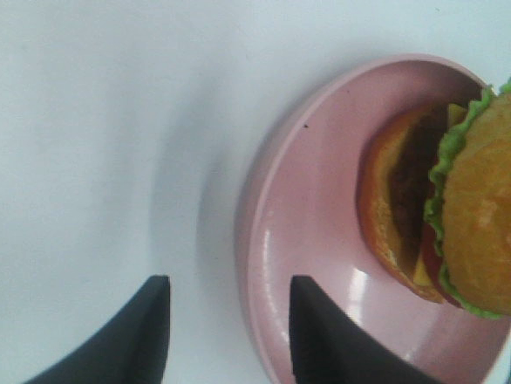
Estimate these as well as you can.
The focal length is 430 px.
**Question:** Does the end effector have to travel left to line up with the burger located at column 463, row 205? Yes or no?
**Answer:** No

**Question:** Does the end effector have to travel left to line up with the pink plate located at column 302, row 218? Yes or no?
**Answer:** No

**Question:** In the camera on the hand, the burger located at column 463, row 205 is how much up or down from the gripper center line, in inches?
**Answer:** Up: 0.1 inches

